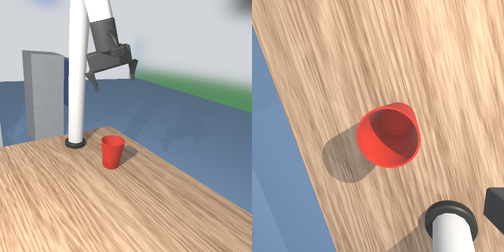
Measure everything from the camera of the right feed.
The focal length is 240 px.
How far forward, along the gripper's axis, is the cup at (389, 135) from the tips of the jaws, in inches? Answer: about 12.3 in
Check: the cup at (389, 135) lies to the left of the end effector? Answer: no
